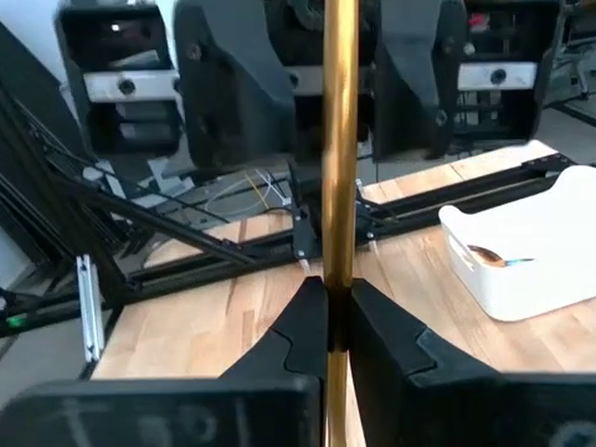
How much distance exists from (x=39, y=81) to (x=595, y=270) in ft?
10.347

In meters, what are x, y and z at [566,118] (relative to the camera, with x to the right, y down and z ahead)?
(1.732, -0.676, 2.554)

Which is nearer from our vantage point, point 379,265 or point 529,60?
point 529,60

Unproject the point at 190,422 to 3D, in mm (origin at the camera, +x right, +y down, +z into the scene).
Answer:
(-10, 18, 36)

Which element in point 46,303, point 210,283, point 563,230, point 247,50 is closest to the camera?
point 247,50

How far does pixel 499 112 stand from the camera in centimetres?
16.9

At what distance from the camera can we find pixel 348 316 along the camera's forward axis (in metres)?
0.092

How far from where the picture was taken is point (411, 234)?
1.994 ft

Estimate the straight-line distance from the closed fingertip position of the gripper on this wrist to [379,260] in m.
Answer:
0.482

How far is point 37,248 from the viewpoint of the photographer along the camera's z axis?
271.6 cm

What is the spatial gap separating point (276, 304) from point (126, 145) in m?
0.416

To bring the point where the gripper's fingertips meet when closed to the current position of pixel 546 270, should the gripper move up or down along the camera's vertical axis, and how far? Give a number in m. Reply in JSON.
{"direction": "down", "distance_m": 0.027}

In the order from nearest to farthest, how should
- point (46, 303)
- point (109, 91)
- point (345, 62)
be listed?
1. point (345, 62)
2. point (109, 91)
3. point (46, 303)

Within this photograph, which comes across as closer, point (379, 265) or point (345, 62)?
point (345, 62)

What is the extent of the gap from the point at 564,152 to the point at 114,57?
261.5 cm

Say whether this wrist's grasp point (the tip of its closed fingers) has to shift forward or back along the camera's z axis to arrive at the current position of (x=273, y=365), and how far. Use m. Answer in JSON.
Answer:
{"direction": "back", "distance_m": 0.048}

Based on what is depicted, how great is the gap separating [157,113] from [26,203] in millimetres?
2841

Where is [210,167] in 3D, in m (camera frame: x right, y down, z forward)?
(-0.033, -0.022, 0.155)

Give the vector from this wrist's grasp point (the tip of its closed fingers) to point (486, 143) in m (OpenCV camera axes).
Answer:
(0.067, -0.052, 0.057)

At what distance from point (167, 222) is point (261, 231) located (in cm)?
19.0

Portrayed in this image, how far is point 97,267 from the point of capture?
62.0cm

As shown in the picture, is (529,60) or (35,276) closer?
(529,60)

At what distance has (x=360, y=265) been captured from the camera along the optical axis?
58.0 centimetres

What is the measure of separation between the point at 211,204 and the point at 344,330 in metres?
2.991

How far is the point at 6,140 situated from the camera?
20.14 inches

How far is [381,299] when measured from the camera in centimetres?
8.9

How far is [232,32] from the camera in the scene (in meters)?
0.125
